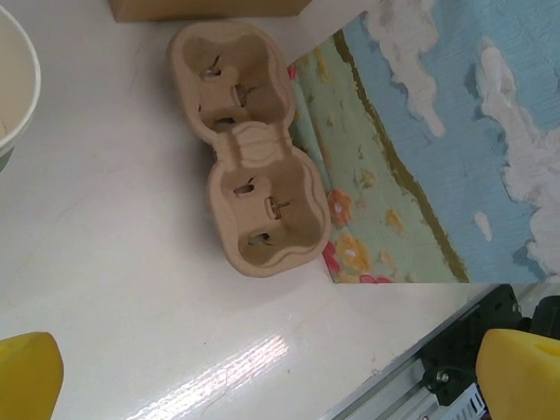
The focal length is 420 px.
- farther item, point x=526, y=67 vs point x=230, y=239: point x=230, y=239
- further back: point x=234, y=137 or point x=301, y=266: point x=301, y=266
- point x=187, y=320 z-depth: 33.9 cm
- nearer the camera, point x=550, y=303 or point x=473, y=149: point x=473, y=149
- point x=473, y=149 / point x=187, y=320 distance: 24.6 cm
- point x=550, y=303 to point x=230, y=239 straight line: 35.7 cm
